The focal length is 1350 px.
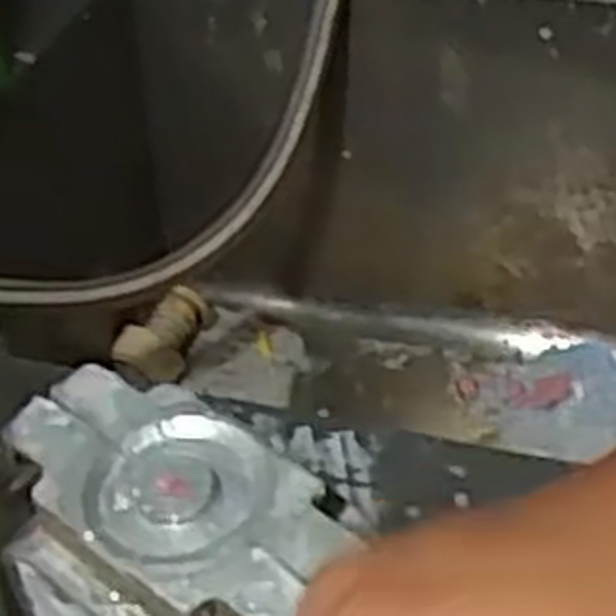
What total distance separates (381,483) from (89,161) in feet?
1.778

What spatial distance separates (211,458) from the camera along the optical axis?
0.413m

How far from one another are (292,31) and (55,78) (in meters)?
0.172

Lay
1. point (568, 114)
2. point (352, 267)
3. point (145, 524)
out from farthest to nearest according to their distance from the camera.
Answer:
point (352, 267) > point (568, 114) > point (145, 524)

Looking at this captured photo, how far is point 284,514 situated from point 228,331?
65.3 centimetres

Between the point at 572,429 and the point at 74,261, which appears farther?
the point at 74,261

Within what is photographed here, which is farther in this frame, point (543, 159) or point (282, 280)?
point (282, 280)

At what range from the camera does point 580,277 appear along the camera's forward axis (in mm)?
972

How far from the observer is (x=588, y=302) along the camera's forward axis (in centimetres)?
98.3

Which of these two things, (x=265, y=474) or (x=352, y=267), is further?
(x=352, y=267)

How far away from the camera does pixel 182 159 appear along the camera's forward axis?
1.020m

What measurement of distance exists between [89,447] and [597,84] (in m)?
0.555

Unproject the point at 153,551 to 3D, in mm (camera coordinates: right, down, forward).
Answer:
(-44, 70, 387)

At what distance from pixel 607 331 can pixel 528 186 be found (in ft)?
0.434

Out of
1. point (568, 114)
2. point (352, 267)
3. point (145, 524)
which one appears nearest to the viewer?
point (145, 524)

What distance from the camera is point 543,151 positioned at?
3.011 ft

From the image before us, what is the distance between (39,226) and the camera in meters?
1.057

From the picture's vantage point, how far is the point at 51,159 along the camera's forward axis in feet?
3.304

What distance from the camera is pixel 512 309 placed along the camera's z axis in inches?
39.69

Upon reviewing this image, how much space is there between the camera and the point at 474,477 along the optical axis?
54.3cm

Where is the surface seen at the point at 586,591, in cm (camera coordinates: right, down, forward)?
(4.8, 4.9, 23.6)

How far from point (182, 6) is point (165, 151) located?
0.144 m

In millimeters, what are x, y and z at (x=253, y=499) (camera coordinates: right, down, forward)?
(-16, 57, 400)
